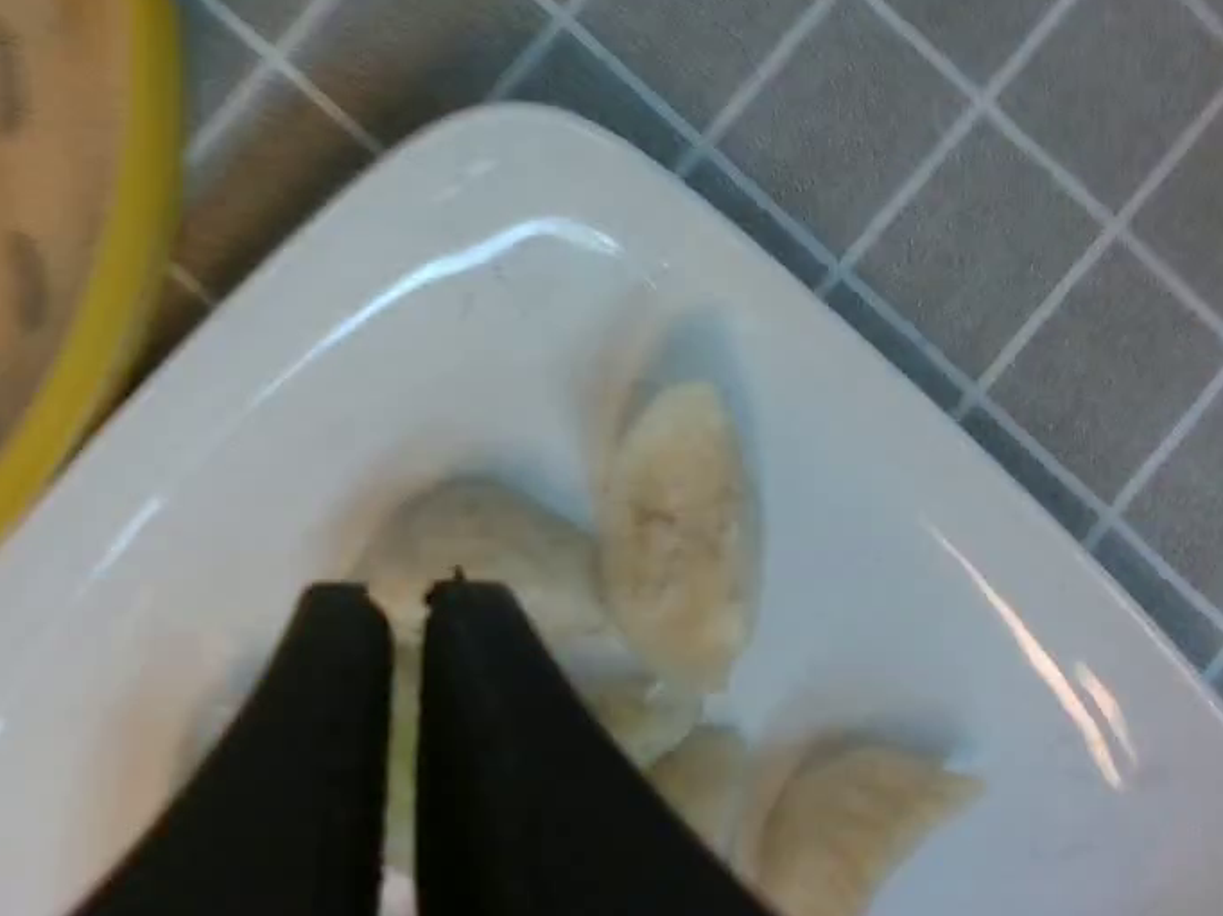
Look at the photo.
The pale dumpling located at x=676, y=499 less wide than 0.61 inches? Reply YES or NO.

NO

What's the camera's distance to the plate located at x=517, y=280 (inches)? Just the number.

12.7

how long the pale dumpling located at x=676, y=499 is (inches)? Just the number.

2.3

